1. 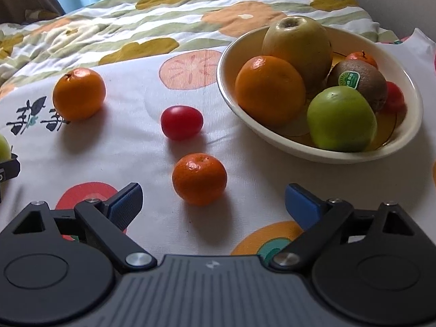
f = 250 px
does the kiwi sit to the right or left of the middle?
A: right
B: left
A
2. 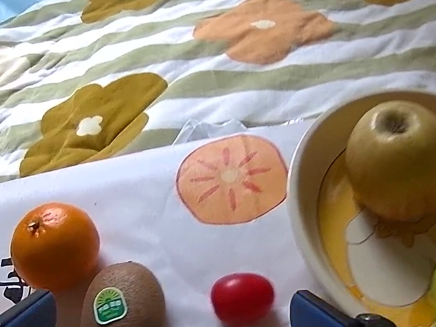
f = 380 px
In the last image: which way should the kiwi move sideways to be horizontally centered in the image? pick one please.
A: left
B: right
B
